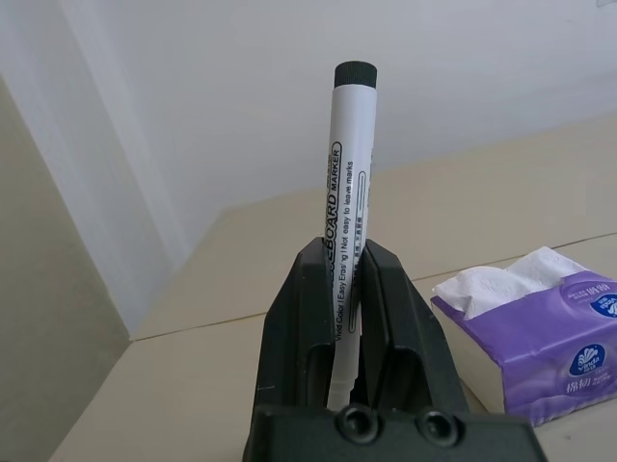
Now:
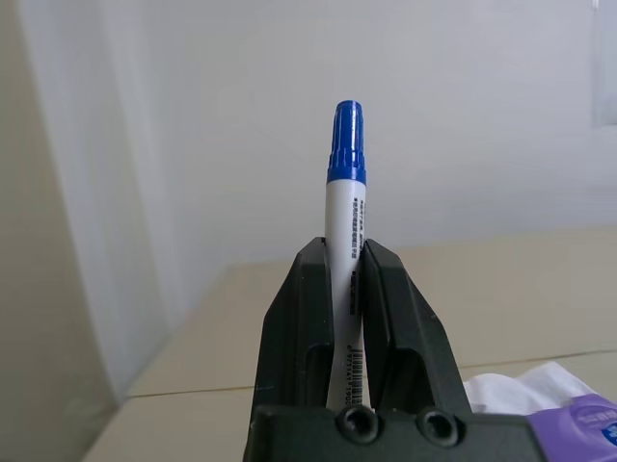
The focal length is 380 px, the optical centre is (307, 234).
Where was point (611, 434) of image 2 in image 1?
[602, 306]
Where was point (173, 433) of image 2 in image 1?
[175, 367]
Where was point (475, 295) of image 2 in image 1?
[472, 200]
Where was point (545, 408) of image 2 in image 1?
[534, 291]
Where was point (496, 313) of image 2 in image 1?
[494, 214]
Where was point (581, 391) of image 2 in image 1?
[572, 270]
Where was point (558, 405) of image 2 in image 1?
[548, 287]
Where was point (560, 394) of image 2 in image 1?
[550, 275]
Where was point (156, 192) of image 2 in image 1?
[138, 145]
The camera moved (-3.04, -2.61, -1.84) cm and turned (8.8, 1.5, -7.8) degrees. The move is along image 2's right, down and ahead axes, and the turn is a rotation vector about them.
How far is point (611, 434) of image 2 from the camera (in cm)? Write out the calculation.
Same point in image 1: (602, 306)
Lens distortion: small
Without the rotation = (602, 306) rotated by (-8.8, -1.5, 7.8) degrees = (584, 407)
Disparity in x = 584 - 611 = -27 px
Pixels from centre = 584 - 307 = 277 px
Depth = (focal length × move right - pixels from centre × move ahead) / disparity = (380 × (-3.04) - 277 × (-1.84)) / (-27) = (-1155.2 - (-509.68)) / (-27) = -645.52 / (-27) = 23.9 cm
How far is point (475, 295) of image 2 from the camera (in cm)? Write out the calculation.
Same point in image 1: (472, 200)
Lens distortion: small
Without the rotation = (472, 200) rotated by (-8.8, -1.5, 7.8) degrees = (460, 280)
Disparity in x = 460 - 475 = -15 px
Pixels from centre = 460 - 307 = 153 px
Depth = (focal length × move right - pixels from centre × move ahead) / disparity = (380 × (-3.04) - 153 × (-1.84)) / (-15) = (-1155.2 - (-281.52)) / (-15) = -873.68 / (-15) = 58.2 cm
